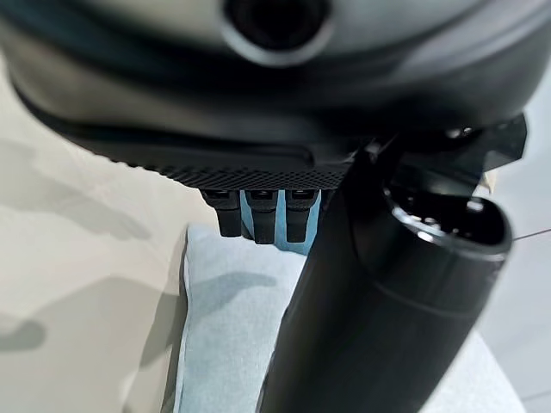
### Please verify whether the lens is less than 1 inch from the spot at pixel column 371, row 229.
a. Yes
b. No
b.

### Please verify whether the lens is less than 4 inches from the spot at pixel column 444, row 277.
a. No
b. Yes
b.

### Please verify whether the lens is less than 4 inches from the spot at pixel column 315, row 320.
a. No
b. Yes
b.

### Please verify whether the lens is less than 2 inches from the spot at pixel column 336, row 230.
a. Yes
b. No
b.

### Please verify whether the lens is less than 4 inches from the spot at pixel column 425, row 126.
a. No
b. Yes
b.

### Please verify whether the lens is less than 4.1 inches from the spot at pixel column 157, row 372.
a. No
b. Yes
a.

